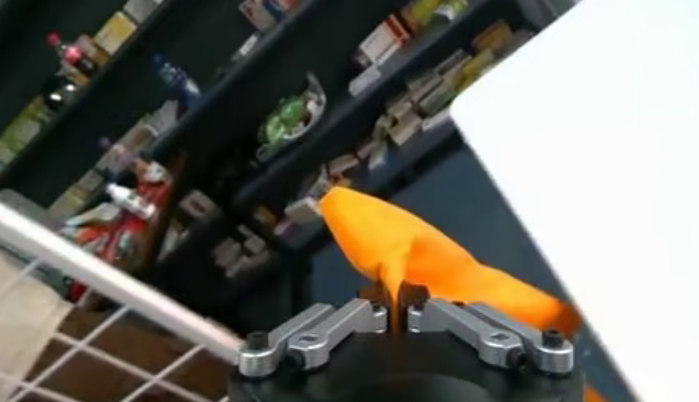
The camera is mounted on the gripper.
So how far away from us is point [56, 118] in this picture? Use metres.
1.61 m

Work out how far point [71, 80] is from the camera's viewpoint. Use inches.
64 in

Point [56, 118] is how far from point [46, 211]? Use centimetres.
68 cm

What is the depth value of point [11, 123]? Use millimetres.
1821 mm

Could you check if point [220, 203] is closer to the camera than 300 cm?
yes

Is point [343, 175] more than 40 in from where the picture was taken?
yes

